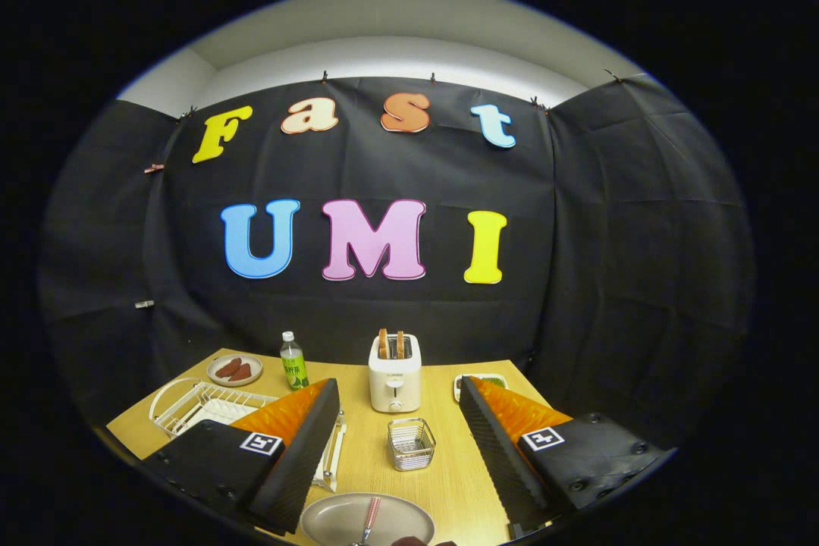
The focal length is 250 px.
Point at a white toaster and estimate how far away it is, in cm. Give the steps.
Pixel: (392, 372)
Edges: (368, 373), (420, 373)
Span in pixels = 420 - 368 = 52 px
True span ≈ 11.2 cm
Depth = focal length × true span / span in pixels = 250 × 11.2 / 52 = 53.8 cm
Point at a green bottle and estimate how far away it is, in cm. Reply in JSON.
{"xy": [291, 353], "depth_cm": 56.3}
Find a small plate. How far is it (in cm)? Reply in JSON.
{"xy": [221, 361], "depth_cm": 66.1}
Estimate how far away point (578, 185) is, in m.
0.75
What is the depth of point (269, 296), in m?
0.80
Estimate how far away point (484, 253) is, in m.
0.87
